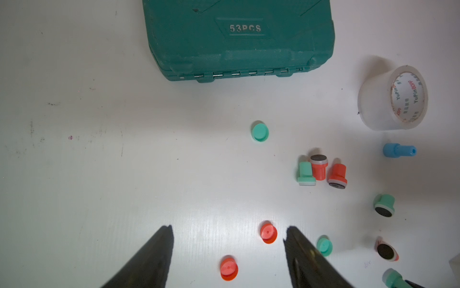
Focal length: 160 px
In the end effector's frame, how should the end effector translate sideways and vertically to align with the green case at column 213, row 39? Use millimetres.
It's 18 millimetres to the left and 105 millimetres up.
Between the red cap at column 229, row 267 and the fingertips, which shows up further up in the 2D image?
The fingertips are further up in the 2D image.
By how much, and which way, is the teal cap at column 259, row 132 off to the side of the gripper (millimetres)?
About 47 millimetres to the right.
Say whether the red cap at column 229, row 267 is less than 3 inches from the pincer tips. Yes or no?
No
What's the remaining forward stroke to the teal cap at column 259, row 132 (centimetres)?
About 16.8 centimetres along the axis.
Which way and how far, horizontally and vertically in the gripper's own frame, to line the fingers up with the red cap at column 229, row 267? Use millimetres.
In the gripper's own frame, pointing the fingers straight at the red cap at column 229, row 267 calls for a shift of 1 millimetre to the left and 171 millimetres down.
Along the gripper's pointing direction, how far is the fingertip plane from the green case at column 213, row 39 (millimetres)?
152 millimetres or so.
